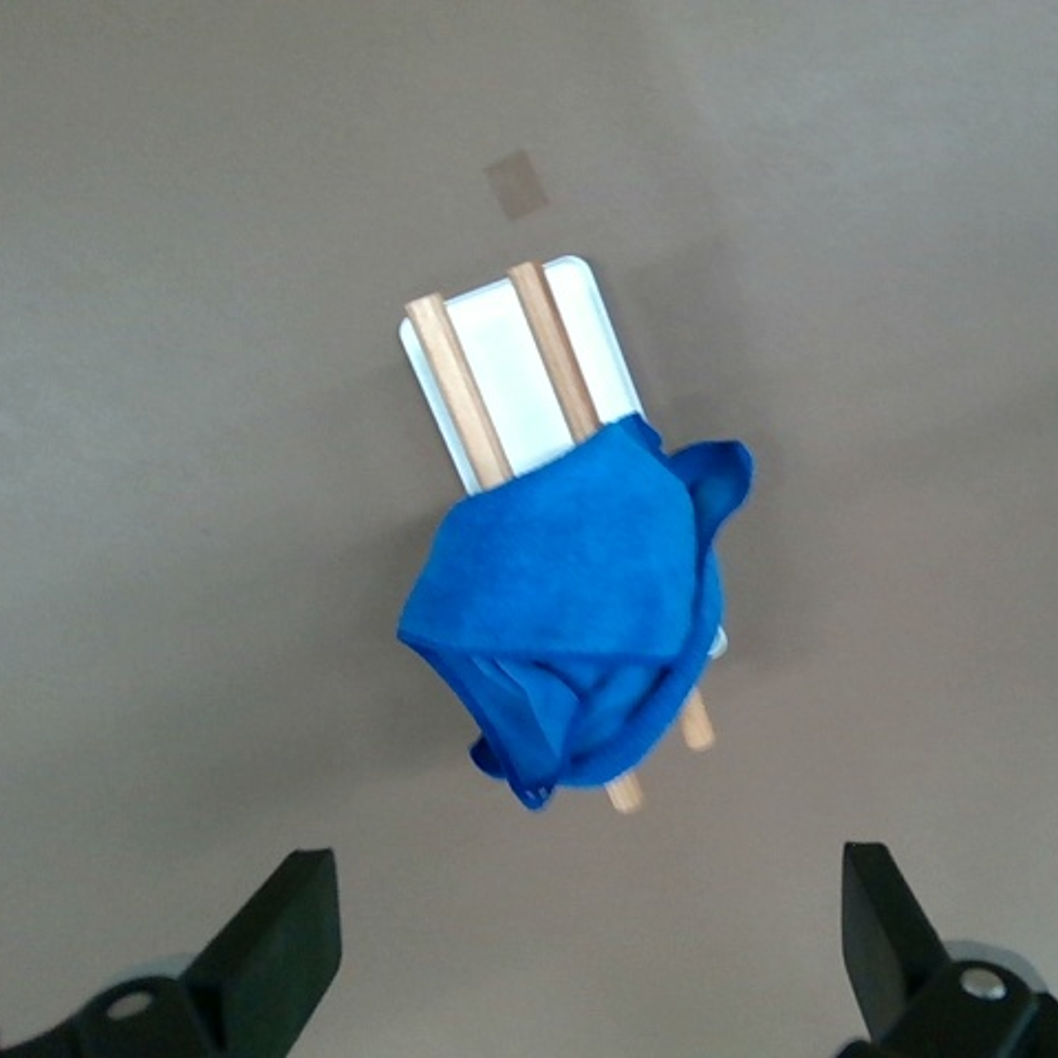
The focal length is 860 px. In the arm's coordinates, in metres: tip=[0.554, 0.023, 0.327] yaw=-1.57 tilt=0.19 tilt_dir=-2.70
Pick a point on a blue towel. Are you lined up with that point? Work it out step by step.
Blue towel: at (565, 605)
Spot straight below the gripper: (582, 567)
Offset right in the image ≈ -0.008 m
Offset up in the image ≈ -0.015 m
Image right, in the arm's axes = (cos(yaw), sin(yaw)) = (cos(-1.57), sin(-1.57)) = (0.001, -1.000)
Image up, in the arm's axes = (-sin(yaw), cos(yaw)) = (1.000, 0.001)
Move = offset right * image right + offset up * image up = -0.008 * (0.001, -1.000) + (-0.015) * (1.000, 0.001) = (-0.015, 0.008) m
Target = tip + move = (0.554, 0.023) + (-0.015, 0.008) = (0.539, 0.031) m
Length of the move = sqrt((-0.015)^2 + 0.008^2) = 0.017 m
Lined up (within 0.02 m)? 0.017 < 0.02, so yes
